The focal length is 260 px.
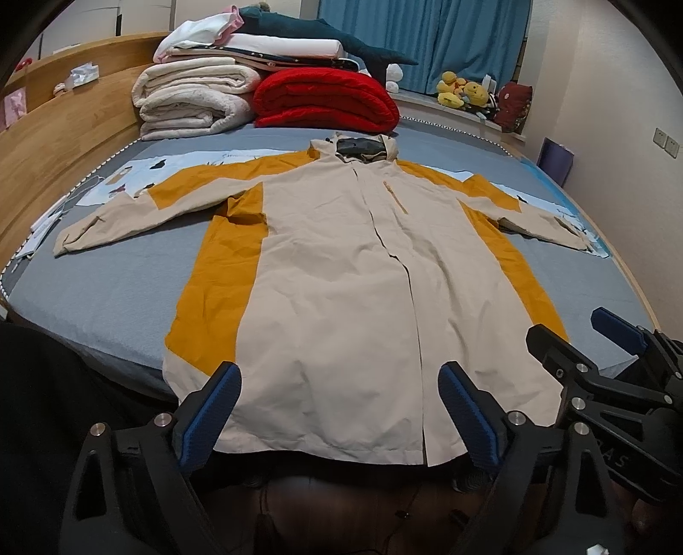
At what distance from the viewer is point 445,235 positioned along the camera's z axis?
0.44 m

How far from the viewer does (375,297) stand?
0.993ft

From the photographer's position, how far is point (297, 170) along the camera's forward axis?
20.82 inches

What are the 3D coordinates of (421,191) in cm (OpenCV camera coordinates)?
(19.3, -23.5, 56.9)

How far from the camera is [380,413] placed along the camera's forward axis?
0.24 m

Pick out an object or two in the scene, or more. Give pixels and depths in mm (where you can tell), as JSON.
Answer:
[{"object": "wooden headboard", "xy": [56, 141]}, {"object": "grey-blue sheeted bed", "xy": [107, 290]}, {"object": "rolled red quilt", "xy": [325, 100], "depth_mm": 774}]

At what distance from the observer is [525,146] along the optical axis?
3.825ft

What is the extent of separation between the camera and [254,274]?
1.098ft

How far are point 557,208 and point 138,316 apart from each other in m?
1.26

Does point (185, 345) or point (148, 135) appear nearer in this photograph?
point (185, 345)

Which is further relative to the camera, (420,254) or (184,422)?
(420,254)

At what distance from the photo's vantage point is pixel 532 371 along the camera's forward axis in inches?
10.33

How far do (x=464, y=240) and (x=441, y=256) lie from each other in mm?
109

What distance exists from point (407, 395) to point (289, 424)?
124 millimetres

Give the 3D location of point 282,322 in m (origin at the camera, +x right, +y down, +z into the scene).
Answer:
(-0.061, 0.034, 0.275)

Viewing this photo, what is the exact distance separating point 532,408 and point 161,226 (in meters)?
0.66

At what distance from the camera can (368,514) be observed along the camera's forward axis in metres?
0.40

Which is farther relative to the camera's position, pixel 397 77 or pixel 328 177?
pixel 397 77
